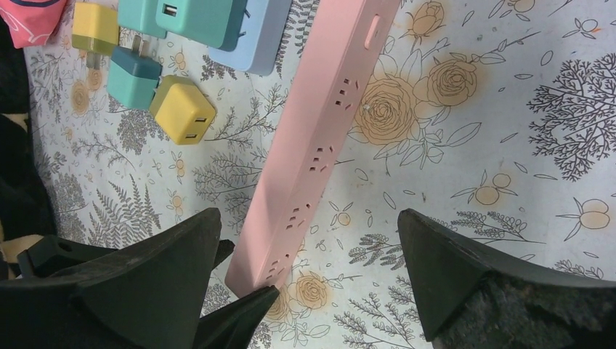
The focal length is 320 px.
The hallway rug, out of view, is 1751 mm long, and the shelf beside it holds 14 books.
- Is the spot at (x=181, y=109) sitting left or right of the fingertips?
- To grasp the spot at (x=181, y=109), the jaws have to slide left.
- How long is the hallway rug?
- The hallway rug is 1751 mm long.
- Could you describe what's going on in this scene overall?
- A dark gripper reaches over a pale surface printed with flowers, leaves and sprigs. A long bar with small holes lies diagonally across the middle, and several smaller yellow, teal and blue plastic pieces are grouped at the upper left. Some dark material and a bit of something pinkish-red show along the left edge.
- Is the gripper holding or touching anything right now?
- It seems to be touching the long bar
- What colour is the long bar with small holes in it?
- Pink
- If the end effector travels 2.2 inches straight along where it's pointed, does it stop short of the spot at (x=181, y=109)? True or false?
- true
